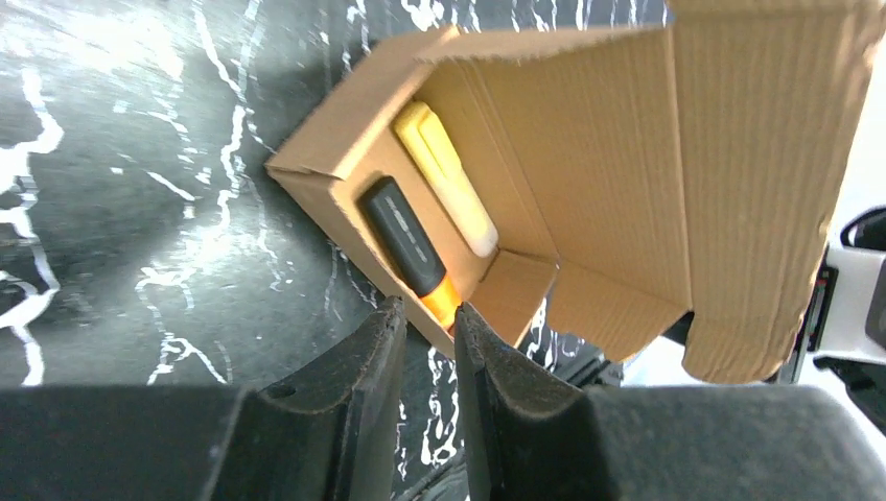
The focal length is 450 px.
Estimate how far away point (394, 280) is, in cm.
22.7
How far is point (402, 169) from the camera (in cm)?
25.3
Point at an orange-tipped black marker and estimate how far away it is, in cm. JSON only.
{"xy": [386, 208], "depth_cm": 23.6}
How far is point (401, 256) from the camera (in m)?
0.251
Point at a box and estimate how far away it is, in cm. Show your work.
Pixel: (653, 140)
Edges: (287, 191), (837, 191)
Size in pixels = 837 − 287 = 550 px
Actual size ≈ 20.2 cm
Distance = focal length × actual size ÷ size in pixels = 450 × 20.2 ÷ 550 = 16.5 cm
